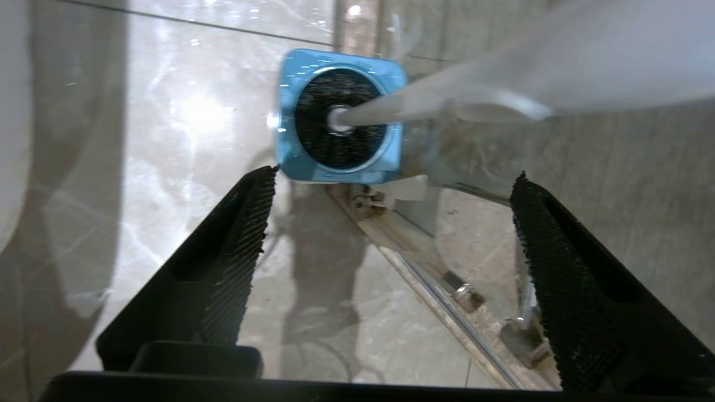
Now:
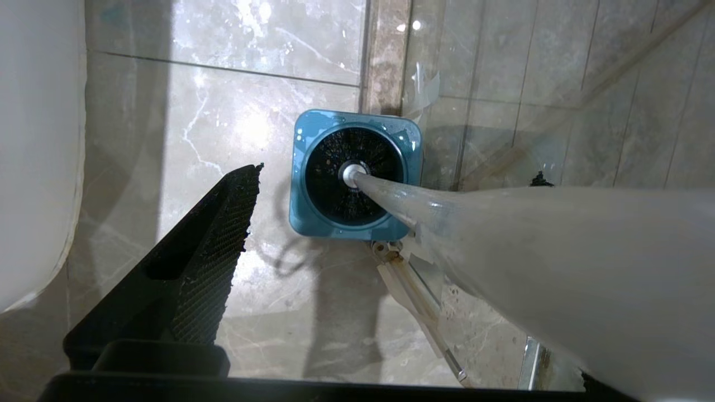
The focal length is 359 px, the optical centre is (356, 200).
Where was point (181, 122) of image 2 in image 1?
[143, 79]
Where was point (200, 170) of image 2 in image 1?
[167, 130]
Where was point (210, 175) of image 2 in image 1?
[180, 136]
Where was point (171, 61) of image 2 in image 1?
[129, 11]
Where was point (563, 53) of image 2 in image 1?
[525, 16]
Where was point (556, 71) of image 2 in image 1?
[519, 33]
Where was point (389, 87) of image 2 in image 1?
[364, 43]
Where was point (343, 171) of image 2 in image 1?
[330, 114]
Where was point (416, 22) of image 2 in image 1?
out of view
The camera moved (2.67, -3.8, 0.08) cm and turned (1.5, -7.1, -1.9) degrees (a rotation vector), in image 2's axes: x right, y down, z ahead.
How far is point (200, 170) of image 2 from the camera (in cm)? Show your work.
Match in image 1: (167, 130)
Lens distortion: small
With the camera's turn undone = (167, 130) rotated by (-1.5, 7.1, 1.9) degrees = (223, 138)
Parallax in y = 138 - 170 = -32 px
Pixels from centre = 138 - 200 = -62 px
Depth = (focal length × move down - pixels from centre × move ahead) / parallax = (359 × (-3.8) - (-62) × 0.08) / (-32) = (-1364.2 - (-4.96)) / (-32) = -1359.24 / (-32) = 42.5 cm
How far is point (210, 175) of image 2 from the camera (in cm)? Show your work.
Match in image 1: (180, 136)
Lens distortion: small
With the camera's turn undone = (180, 136) rotated by (-1.5, 7.1, 1.9) degrees = (235, 144)
Parallax in y = 144 - 175 = -31 px
Pixels from centre = 144 - 200 = -56 px
Depth = (focal length × move down - pixels from centre × move ahead) / parallax = (359 × (-3.8) - (-56) × 0.08) / (-31) = (-1364.2 - (-4.48)) / (-31) = -1359.72 / (-31) = 43.9 cm
